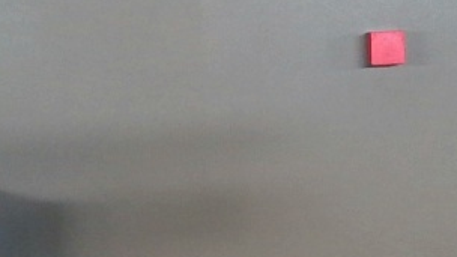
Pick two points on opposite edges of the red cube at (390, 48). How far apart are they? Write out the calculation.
Real size ≈ 4.0 cm
Edge pixels: (367, 48), (405, 48)
Apparent size = 405 - 367 = 38 px
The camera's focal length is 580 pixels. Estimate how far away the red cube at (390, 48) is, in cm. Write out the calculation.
Depth = focal length · real size / apparent size = 580 · 4.0 / 38 = 61.1 cm
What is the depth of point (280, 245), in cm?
67.8
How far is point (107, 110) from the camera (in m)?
0.67
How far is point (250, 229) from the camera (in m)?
0.68
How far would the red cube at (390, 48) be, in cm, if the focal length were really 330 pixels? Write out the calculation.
Depth = focal length · real size / apparent size = 330 · 4.0 / 38 = 34.7 cm
